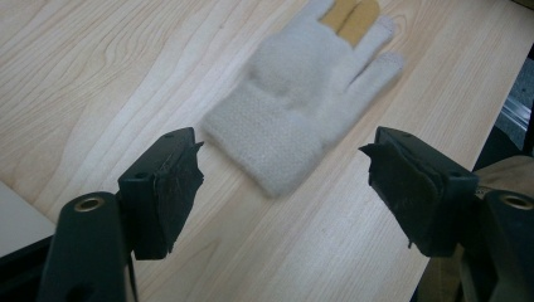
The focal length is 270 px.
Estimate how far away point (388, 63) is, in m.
0.226
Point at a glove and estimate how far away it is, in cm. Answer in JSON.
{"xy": [294, 107], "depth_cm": 19.7}
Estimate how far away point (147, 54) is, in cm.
21.3
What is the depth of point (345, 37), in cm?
22.5
